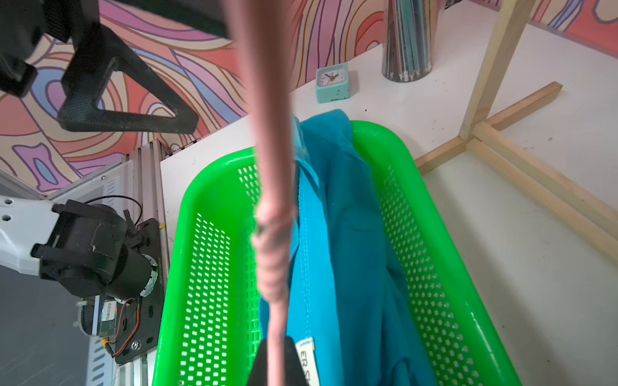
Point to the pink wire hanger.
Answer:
[270, 91]

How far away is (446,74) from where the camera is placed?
48.3cm

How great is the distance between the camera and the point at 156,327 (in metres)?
0.315

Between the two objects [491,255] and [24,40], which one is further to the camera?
[491,255]

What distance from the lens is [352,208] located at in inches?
11.51

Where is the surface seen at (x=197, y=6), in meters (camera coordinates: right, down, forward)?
(-0.040, -0.062, 0.092)

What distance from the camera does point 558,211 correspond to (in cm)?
31.3

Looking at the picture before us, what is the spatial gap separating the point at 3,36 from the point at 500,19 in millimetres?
346

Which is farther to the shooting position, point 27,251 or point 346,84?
point 346,84

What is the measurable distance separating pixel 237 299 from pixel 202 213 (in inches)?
4.43

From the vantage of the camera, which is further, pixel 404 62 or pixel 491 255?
pixel 404 62

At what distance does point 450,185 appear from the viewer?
366 millimetres

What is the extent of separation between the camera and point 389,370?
0.204 meters

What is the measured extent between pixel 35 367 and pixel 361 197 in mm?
494

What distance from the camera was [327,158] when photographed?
303mm

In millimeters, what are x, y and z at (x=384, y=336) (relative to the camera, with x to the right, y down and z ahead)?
(61, 112, 222)

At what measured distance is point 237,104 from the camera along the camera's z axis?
0.587 meters

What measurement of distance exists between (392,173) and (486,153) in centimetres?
15.4
